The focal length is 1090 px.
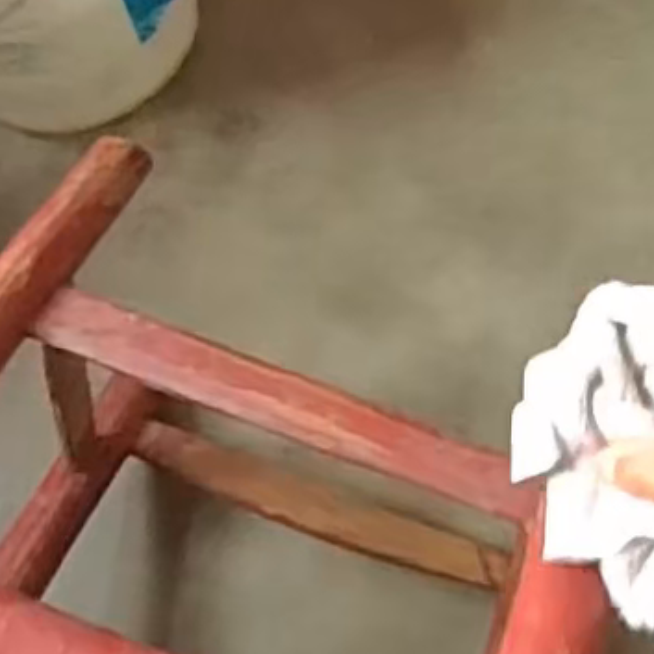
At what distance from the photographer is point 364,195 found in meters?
0.993

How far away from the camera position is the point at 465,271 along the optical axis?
90.9 cm

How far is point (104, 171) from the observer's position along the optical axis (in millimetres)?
665

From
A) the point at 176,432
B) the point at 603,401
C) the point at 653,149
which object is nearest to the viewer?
the point at 603,401

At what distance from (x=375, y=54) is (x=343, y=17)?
50 mm

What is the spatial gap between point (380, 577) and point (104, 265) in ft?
1.200

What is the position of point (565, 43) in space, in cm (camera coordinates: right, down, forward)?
(22.8, -27.0, 100.1)

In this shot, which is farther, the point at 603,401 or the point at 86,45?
the point at 86,45

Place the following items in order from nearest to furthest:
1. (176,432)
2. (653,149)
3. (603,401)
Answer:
(603,401), (176,432), (653,149)

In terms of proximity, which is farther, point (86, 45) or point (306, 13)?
point (306, 13)

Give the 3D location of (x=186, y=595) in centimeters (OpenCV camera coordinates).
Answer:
(-10.3, 19.6, 85.8)

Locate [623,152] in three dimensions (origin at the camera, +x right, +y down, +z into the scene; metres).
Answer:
(0.269, -0.157, 0.959)

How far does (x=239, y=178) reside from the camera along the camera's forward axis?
1019mm

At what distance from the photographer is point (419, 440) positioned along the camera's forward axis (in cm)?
56.6

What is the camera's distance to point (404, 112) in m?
1.007

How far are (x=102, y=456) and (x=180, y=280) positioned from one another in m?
0.229

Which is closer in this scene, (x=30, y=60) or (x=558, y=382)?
(x=558, y=382)

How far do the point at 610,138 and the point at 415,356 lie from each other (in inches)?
11.16

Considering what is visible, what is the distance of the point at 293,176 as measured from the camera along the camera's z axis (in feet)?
3.330

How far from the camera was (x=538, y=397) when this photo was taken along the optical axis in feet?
1.675

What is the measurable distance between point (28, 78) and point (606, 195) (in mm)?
505

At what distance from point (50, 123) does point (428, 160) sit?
339 mm

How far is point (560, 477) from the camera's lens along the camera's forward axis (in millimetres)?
519
